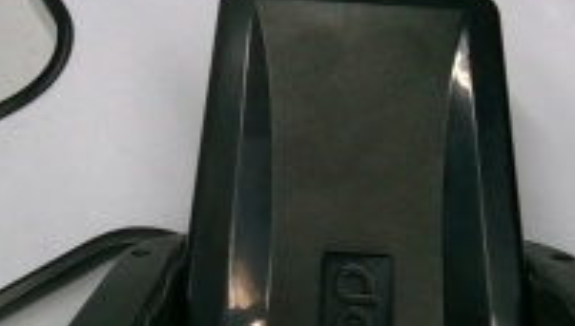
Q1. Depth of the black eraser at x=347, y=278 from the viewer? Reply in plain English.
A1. It's about 7.7 cm away.

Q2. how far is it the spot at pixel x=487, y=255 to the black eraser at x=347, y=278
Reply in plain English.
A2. Best guess: 1.8 cm.

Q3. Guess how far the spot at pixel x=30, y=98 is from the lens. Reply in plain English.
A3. That's 13.5 cm.

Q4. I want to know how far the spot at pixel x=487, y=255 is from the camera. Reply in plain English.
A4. It's roughly 7.9 cm from the lens.

